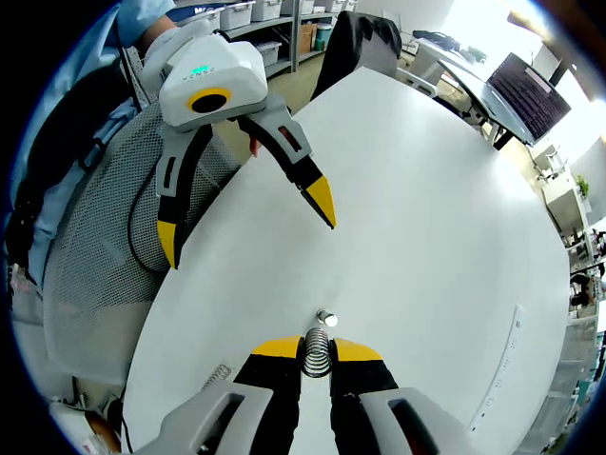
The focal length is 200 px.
which one is more distant the spot at pixel (244, 84) or the spot at pixel (180, 296)
Format: JSON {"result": "spot at pixel (180, 296)"}
I'd like the distance from the camera to the spot at pixel (461, 124). Answer in inches. Format: JSON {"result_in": 14.8}
Is the spot at pixel (394, 231) or is the spot at pixel (473, 184) the farther one from the camera? Format: JSON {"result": "spot at pixel (473, 184)"}
